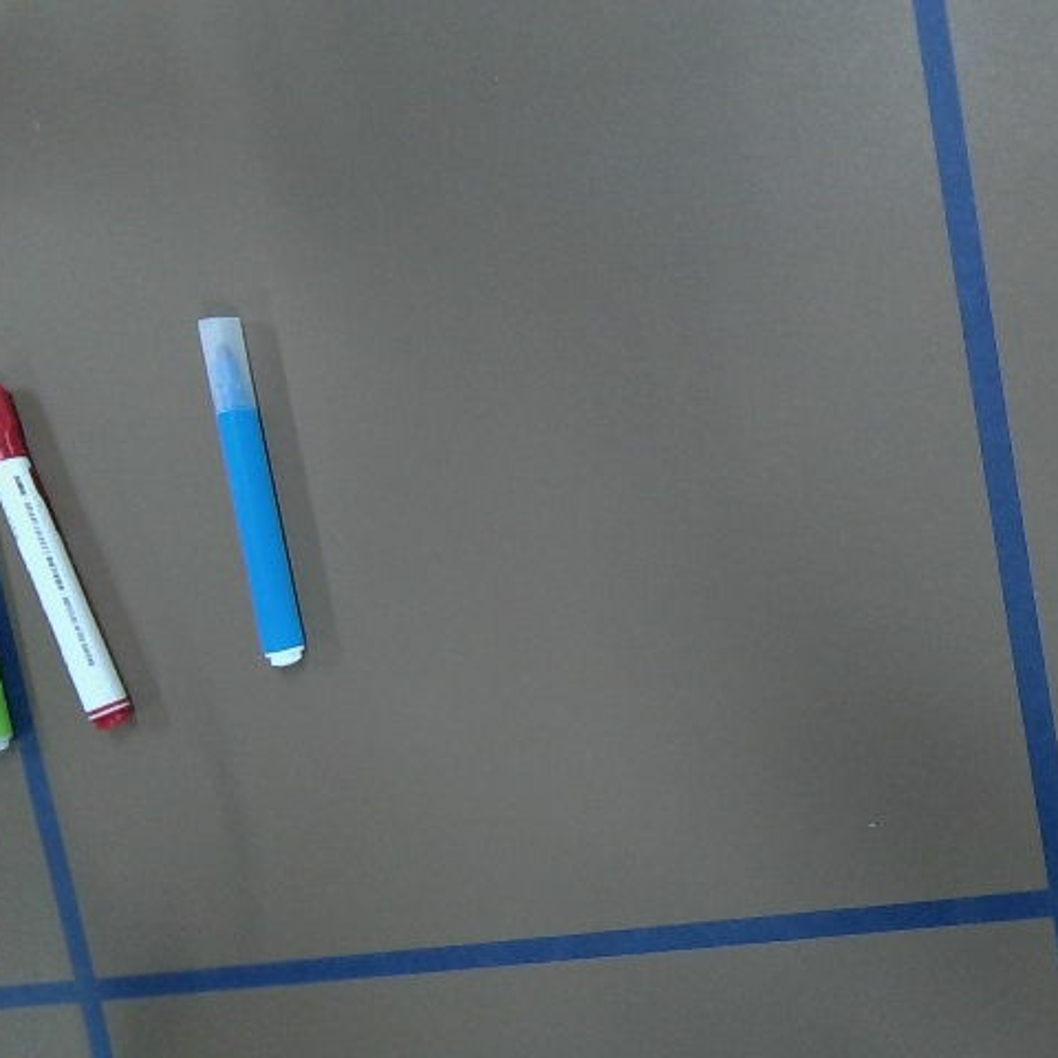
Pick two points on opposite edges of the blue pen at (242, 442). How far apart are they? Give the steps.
True size ≈ 13.3 cm
Edges: (218, 318), (287, 664)
Apparent size = √((287 − 218)² + (664 − 318)²) = 353 px
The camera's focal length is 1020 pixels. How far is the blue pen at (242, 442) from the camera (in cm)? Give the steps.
Depth = focal length × true size ÷ apparent size = 1020 × 13.3 ÷ 353 = 38.4 cm
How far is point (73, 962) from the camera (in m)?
0.428
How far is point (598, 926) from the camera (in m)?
0.384
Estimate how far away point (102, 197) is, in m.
0.396
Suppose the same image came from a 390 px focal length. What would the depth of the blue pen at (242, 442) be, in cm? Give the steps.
Depth = focal length × true size ÷ apparent size = 390 × 13.3 ÷ 353 = 14.7 cm
